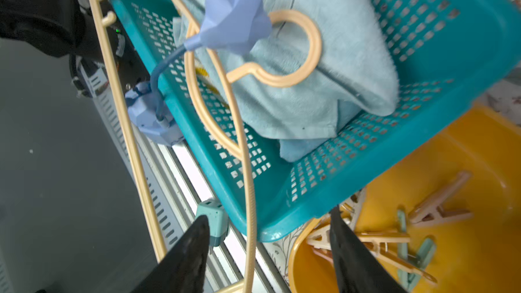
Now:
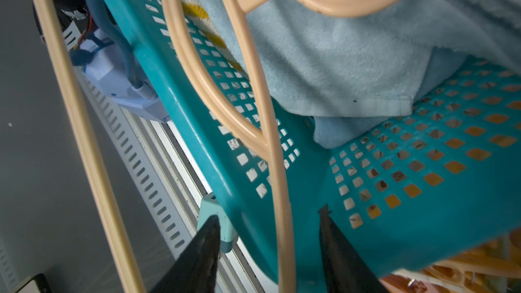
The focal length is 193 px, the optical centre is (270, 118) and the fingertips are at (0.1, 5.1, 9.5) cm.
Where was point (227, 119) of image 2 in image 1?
[219, 138]
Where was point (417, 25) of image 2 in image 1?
[321, 88]
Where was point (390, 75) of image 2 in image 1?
[318, 113]
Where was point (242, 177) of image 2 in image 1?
[228, 175]
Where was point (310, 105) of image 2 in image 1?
[276, 131]
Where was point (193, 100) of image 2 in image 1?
[199, 128]
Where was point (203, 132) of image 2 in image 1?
[205, 148]
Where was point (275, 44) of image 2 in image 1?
[251, 93]
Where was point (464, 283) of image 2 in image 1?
[380, 252]
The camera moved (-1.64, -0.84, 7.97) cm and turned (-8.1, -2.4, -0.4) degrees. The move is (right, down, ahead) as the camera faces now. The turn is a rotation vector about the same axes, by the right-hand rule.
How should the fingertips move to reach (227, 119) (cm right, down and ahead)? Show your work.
Match in image 1: (219, 138)
Lens distortion: small
With the camera's turn undone = (219, 138) rotated by (8.1, 2.4, 0.4) degrees = (228, 110)
Parallax in y = 110 - 119 = -9 px, too small to triangulate
Estimated depth ≈ 8.5 cm
Right of the camera = (x - centre x) * depth / focal length = (227 - 270) * 8.5 / 193 = -1.9 cm
Down from the camera = (y - centre y) * depth / focal length = (119 - 118) * 8.5 / 193 = 0.0 cm
Offset = (right, down, depth) - fingertips = (-1.9, 0.0, 8.5) - (0.1, 5.1, 9.5) = (-2.0, -5.1, -1.0) cm
Between the fingers? no
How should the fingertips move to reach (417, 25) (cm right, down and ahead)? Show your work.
Match in image 1: (321, 88)
Lens distortion: small
With the camera's turn undone = (321, 88) rotated by (8.1, 2.4, 0.4) degrees = (332, 59)
Parallax in x = 332 - 417 = -85 px
Pixels from centre = 332 - 270 = 62 px
Depth = (focal length * move right - pixels from centre * move ahead) / parallax = (193 * (-1.64) - 62 * 7.97) / (-85) = (-316.52 - 494.14) / (-85) = -810.66 / (-85) = 9.5 cm
Right of the camera ≈ 7.3 cm
Down from the camera ≈ -4.3 cm
Offset = (right, down, depth) - fingertips = (7.3, -4.3, 9.5) - (0.1, 5.1, 9.5) = (7.2, -9.4, 0.0) cm
Between the fingers? no
